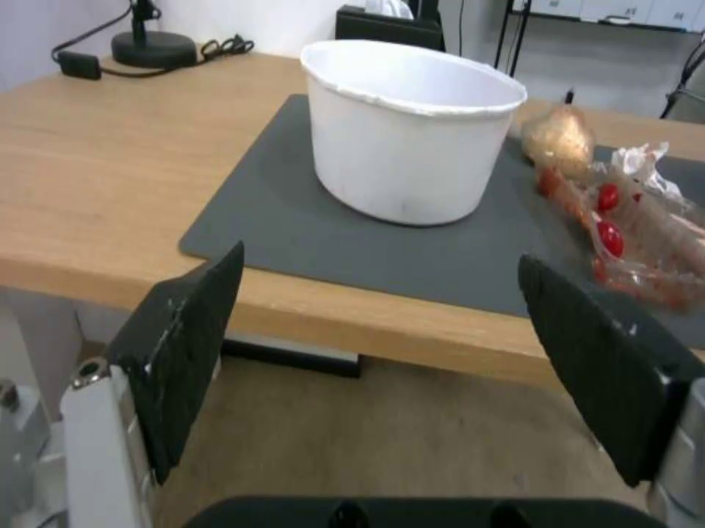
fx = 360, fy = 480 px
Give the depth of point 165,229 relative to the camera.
I'd say 12.3 inches.
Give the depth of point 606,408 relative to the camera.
I'd say 3.4 inches.
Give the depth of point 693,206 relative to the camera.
I'd say 16.6 inches.
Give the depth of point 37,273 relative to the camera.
I'd say 11.0 inches.
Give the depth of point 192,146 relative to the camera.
I'd say 16.8 inches.
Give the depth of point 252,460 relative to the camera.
I'd say 39.5 inches.
